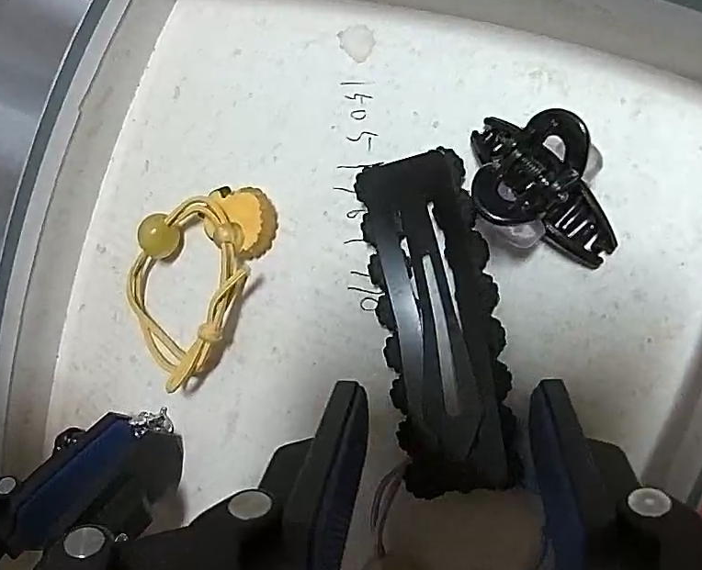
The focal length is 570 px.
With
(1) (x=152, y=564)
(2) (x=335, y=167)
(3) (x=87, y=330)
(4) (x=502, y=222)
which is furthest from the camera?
(3) (x=87, y=330)

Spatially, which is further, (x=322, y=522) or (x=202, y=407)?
(x=202, y=407)

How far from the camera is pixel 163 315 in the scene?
0.174 meters

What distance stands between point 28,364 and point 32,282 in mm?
34

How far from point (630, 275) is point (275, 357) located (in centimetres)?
9.4

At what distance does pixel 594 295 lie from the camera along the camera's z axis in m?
0.120

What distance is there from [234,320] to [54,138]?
0.092 m

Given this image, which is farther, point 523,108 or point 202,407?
point 202,407

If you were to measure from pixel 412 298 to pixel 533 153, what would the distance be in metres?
0.042

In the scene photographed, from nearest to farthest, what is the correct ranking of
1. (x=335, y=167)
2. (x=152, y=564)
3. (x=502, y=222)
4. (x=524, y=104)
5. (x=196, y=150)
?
(x=152, y=564) → (x=502, y=222) → (x=524, y=104) → (x=335, y=167) → (x=196, y=150)

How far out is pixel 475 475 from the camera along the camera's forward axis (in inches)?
4.70

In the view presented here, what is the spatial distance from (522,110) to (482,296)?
4.7 centimetres

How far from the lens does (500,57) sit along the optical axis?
13.2 cm

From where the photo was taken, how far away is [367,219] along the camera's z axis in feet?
0.432

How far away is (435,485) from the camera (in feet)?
0.404

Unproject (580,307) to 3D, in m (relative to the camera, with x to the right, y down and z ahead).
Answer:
(0.052, 0.006, 0.121)

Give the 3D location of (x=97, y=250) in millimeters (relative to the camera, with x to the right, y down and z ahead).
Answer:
(-94, -12, 194)

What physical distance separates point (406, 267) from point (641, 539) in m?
0.078

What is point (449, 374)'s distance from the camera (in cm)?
12.3

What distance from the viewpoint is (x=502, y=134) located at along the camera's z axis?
12.3 cm

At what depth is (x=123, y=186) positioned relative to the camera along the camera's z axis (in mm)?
189

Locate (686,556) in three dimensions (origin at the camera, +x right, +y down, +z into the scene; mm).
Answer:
(43, 38, 60)

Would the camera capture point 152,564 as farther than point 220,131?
No
